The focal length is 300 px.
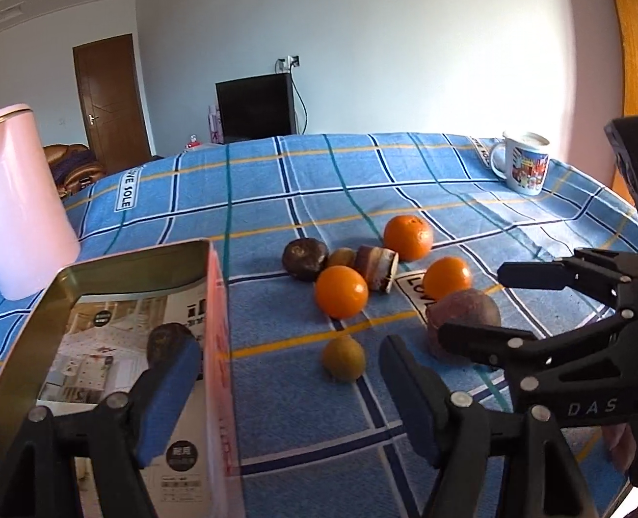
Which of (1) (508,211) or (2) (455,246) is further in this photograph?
(1) (508,211)

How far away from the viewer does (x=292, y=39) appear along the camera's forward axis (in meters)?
1.43

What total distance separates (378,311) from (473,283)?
97 mm

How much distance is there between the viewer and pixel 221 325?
17.3 centimetres

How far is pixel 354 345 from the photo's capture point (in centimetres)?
16.5

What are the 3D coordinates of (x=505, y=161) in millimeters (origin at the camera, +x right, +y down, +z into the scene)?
(341, -174, 446)

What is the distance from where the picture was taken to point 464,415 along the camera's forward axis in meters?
0.07

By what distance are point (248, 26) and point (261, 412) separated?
2.25 m

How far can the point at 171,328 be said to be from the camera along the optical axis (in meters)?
0.16

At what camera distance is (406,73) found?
3.769 feet

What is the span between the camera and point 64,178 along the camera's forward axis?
220.3 cm

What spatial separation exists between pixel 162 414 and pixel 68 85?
175.75 inches

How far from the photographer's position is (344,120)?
1514 millimetres

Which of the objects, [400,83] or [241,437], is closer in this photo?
[241,437]

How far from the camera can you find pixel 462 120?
1.10 meters

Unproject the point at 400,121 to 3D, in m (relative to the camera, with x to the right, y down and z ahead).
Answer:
(0.402, -0.654, 1.301)

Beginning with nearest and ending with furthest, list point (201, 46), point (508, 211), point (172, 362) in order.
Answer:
point (172, 362), point (508, 211), point (201, 46)

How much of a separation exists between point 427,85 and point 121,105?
13.076 feet

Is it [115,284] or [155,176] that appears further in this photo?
[155,176]

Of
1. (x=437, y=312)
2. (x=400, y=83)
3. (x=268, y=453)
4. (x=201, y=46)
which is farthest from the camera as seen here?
(x=201, y=46)

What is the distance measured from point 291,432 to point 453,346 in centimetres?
9.5

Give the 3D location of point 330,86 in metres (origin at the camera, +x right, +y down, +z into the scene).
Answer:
(0.081, -0.942, 1.451)

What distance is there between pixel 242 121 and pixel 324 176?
170.8cm
